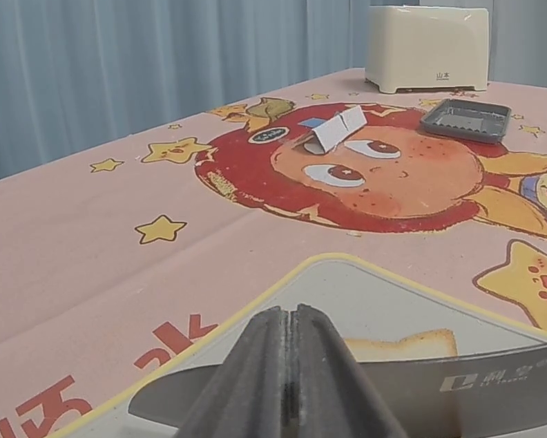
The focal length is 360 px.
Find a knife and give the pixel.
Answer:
(470, 392)

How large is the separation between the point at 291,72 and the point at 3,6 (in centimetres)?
112.2

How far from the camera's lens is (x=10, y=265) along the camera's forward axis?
0.737 ft

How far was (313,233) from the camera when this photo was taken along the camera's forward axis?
0.26 metres

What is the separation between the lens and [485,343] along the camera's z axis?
6.34 inches

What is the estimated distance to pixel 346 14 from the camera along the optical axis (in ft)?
5.39

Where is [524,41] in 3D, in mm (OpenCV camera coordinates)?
(1832, -1182, 2025)

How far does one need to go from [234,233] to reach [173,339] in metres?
0.10

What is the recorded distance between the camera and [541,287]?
7.38 inches

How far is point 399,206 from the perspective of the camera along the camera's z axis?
280mm

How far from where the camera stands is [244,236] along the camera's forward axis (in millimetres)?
257

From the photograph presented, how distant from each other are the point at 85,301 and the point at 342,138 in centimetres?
31.2

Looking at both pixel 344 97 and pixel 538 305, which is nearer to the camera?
pixel 538 305

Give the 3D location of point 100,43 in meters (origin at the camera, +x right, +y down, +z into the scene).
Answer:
(-0.458, -0.437, 0.799)

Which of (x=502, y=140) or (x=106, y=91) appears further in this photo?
(x=106, y=91)

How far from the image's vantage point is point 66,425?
135mm

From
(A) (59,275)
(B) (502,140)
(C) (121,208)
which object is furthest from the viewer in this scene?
(B) (502,140)

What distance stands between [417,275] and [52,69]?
92.3 cm
